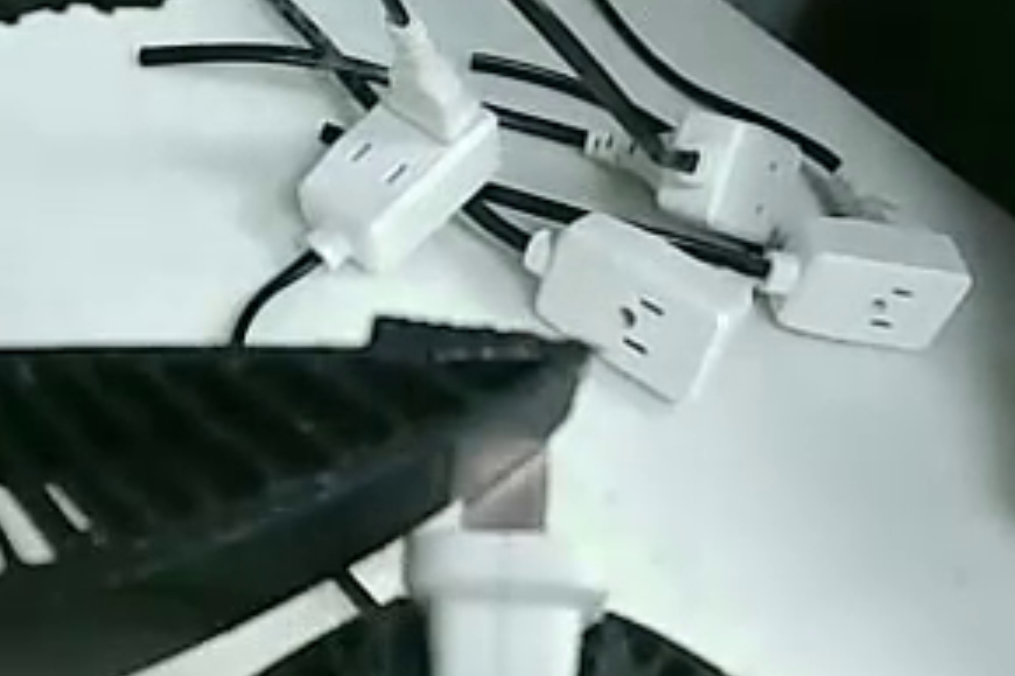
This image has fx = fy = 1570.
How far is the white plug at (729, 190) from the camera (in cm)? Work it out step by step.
Real size ~ 2.9 cm
Opposite edges: (717, 228), (751, 125)
Apparent size = sqrt((751 - 717)**2 + (228 - 125)**2) = 108 px
Depth = focal length * real size / apparent size = 1570 * 2.9 / 108 = 42.2 cm
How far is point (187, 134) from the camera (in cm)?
41.1
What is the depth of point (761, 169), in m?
0.42
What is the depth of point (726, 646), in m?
0.36
